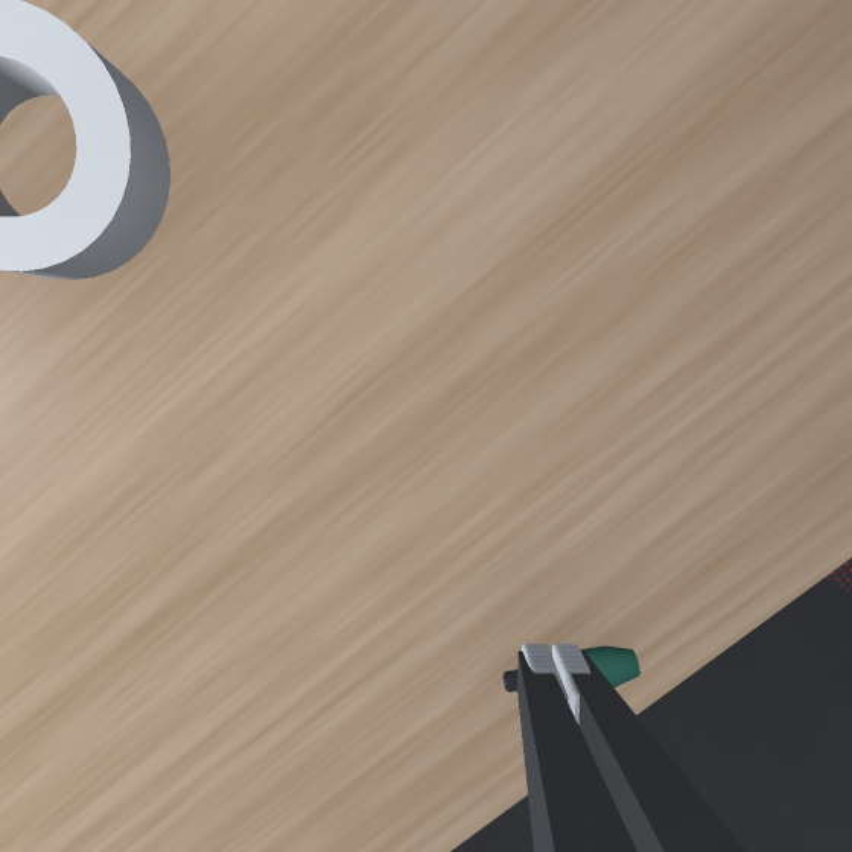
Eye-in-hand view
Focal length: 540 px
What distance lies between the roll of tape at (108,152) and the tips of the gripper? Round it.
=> 16 centimetres
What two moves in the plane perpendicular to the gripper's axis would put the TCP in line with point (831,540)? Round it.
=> 8 centimetres to the right, 3 centimetres up
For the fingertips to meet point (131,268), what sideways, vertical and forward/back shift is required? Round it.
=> 11 centimetres to the left, 10 centimetres up, 1 centimetre forward
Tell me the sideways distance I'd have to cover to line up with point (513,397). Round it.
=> 1 centimetre to the left
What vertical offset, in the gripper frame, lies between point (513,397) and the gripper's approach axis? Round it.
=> 7 centimetres up
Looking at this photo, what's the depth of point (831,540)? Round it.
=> 15 centimetres
